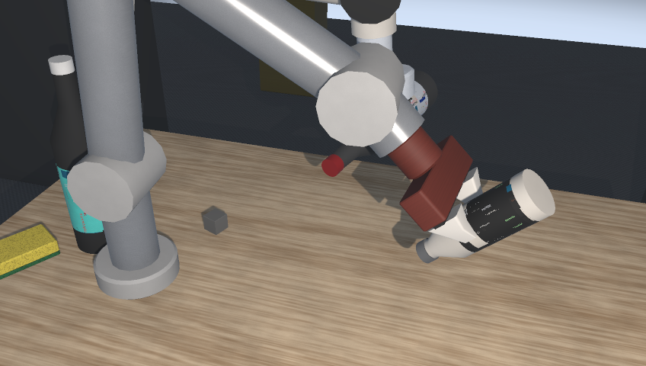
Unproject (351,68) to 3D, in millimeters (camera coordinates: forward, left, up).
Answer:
(614, -30, 122)

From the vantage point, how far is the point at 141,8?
2681mm

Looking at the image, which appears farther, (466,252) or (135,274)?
(135,274)

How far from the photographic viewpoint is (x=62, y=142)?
79.5cm

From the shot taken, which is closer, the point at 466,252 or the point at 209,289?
the point at 466,252

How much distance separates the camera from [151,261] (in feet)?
2.693

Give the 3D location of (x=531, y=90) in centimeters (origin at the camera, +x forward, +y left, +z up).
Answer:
(391.6, -141.7, 63.0)

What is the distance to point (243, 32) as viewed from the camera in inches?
24.04

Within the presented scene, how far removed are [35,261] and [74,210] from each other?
10.3 cm

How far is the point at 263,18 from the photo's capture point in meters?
0.603

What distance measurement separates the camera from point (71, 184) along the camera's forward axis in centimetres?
72.7

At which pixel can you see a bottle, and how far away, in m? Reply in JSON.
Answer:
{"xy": [495, 216], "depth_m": 0.646}

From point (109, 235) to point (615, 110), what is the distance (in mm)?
3620

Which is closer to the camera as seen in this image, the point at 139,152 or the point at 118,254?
the point at 139,152

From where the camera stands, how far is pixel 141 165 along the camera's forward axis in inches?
29.18

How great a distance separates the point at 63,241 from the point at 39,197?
0.153 m

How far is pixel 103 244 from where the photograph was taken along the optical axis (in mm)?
888

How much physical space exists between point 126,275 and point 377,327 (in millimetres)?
353
